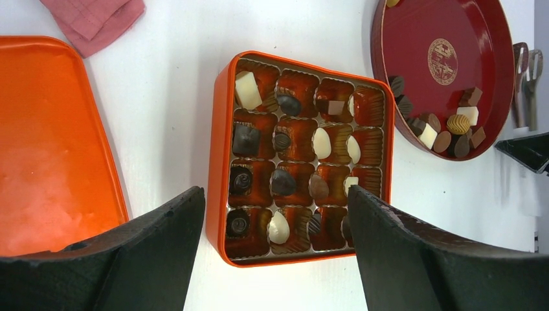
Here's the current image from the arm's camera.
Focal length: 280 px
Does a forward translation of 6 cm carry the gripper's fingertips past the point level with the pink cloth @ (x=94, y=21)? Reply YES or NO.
NO.
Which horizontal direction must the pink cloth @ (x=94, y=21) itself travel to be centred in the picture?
right
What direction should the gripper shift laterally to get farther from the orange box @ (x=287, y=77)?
left
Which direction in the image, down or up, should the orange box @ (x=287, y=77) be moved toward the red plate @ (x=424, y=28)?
up
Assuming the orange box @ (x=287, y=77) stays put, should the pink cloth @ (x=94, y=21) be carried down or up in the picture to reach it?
down
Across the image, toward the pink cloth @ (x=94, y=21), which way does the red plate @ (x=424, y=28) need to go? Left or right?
left
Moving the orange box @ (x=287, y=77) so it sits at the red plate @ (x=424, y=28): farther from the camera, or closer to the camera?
farther
